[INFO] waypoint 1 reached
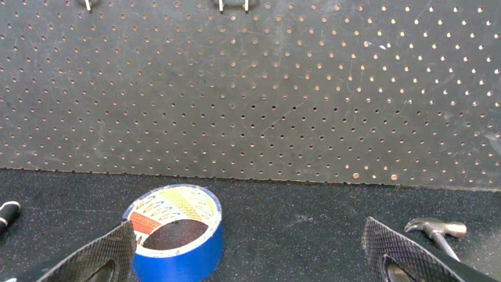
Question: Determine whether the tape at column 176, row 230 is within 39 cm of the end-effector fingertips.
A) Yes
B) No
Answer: A) Yes

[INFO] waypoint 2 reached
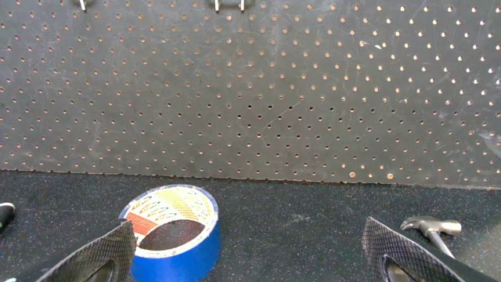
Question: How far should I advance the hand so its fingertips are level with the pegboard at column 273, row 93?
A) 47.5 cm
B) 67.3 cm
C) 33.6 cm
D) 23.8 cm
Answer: D) 23.8 cm

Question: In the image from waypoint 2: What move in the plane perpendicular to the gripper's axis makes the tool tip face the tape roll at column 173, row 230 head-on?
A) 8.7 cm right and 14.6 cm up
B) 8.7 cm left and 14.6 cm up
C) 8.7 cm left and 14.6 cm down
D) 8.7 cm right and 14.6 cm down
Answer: C) 8.7 cm left and 14.6 cm down

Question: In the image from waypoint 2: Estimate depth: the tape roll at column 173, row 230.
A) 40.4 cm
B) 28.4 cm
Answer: B) 28.4 cm

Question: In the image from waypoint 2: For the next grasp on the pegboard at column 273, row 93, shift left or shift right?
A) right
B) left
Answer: A) right

